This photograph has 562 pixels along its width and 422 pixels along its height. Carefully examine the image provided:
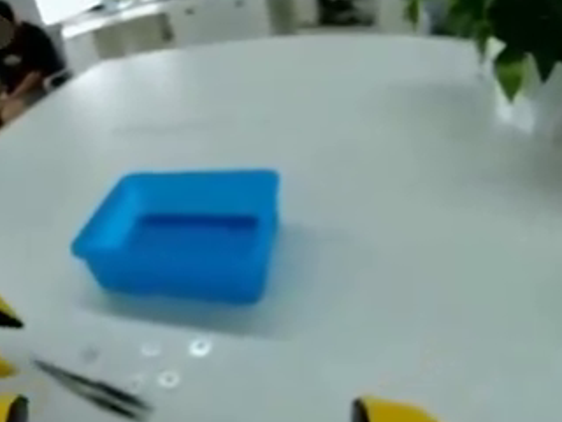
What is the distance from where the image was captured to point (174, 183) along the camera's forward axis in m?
0.37

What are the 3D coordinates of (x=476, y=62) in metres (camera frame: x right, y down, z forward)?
(0.487, -0.340, 0.752)

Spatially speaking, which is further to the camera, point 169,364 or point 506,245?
point 506,245

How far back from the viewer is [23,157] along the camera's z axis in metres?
0.60

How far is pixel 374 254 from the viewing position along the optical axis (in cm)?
33.1

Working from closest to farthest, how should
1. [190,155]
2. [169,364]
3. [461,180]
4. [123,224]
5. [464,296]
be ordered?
[169,364]
[464,296]
[123,224]
[461,180]
[190,155]

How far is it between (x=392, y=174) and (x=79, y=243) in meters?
0.34

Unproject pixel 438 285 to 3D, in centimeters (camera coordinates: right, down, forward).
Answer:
(13.8, 6.1, 29.7)

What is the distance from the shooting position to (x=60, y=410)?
0.22 m

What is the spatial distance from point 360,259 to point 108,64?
1.15 metres

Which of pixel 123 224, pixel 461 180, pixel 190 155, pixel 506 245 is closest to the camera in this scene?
pixel 506 245

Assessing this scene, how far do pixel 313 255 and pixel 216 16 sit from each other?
2.52 meters

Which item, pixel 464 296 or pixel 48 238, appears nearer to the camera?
pixel 464 296

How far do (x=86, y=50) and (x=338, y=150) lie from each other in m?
3.11

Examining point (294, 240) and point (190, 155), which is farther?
point (190, 155)

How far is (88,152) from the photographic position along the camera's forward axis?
1.838 feet

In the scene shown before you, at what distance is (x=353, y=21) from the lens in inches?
163.41

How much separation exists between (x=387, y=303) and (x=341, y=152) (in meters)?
0.24

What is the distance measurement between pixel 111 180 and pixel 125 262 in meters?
0.23

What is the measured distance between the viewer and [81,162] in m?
0.53

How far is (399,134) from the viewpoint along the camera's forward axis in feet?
1.64

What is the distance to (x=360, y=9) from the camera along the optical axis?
13.319 ft

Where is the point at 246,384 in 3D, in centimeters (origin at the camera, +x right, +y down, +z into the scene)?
(-1.9, 12.1, 24.2)
